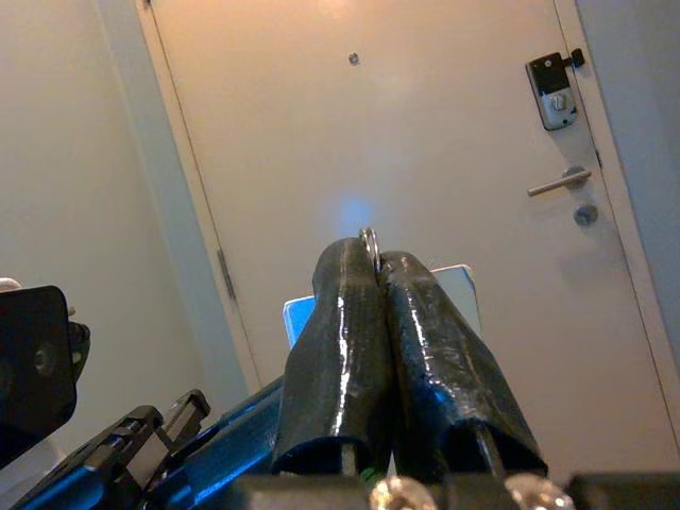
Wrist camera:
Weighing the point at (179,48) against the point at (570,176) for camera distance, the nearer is the point at (570,176).
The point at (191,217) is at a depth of 1.059 m.
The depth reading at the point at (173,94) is 1.057 m.
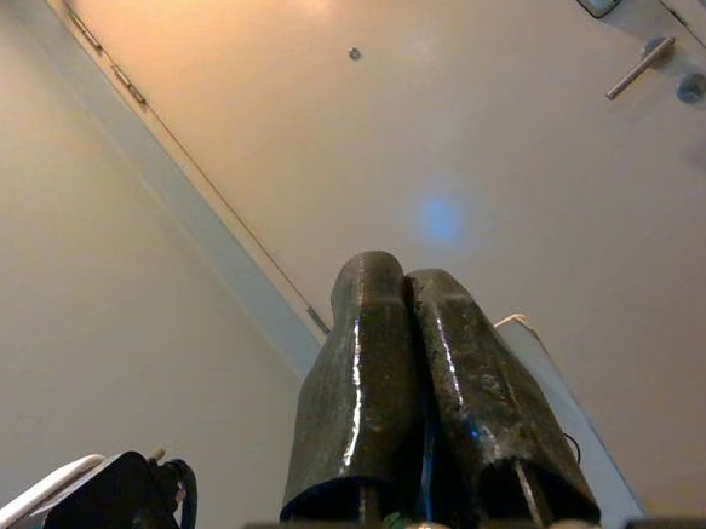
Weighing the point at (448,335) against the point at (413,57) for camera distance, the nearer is the point at (448,335).
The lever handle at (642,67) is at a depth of 0.819 m.
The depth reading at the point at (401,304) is 0.075 m.
